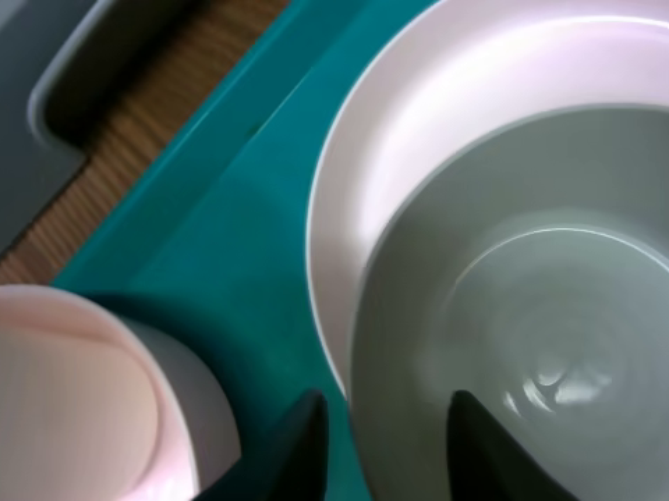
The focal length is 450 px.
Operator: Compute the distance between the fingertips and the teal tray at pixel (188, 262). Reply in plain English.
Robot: 110 millimetres, roughly.
